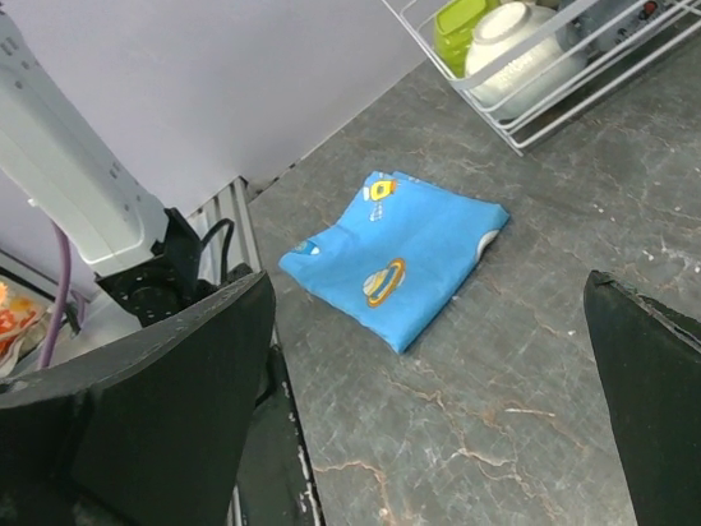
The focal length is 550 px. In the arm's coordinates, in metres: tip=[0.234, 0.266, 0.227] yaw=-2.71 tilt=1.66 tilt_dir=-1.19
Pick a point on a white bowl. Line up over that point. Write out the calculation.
White bowl: at (513, 21)
Going straight down, the gripper lands at: (633, 516)
Error right in the picture ≈ 0.017 m (measured parallel to the ground, though from here the point appears left of the landing spot)
Error up in the picture ≈ 0.365 m
Picture right, in the arm's axes = (cos(yaw), sin(yaw)) = (cos(-2.71), sin(-2.71)) = (-0.908, -0.418)
Picture up, in the arm's axes = (-sin(yaw), cos(yaw)) = (0.418, -0.908)
Move = error right × picture right + error up × picture up = 0.017 × (-0.908, -0.418) + 0.365 × (0.418, -0.908) = (0.137, -0.339) m
New position = tip + move = (0.234, 0.266) + (0.137, -0.339) = (0.371, -0.073) m
Length of the move = √(0.137² + (-0.339)²) = 0.366 m
Lined up before moving (within 0.02 m)? 0.366 ≥ 0.02, so no
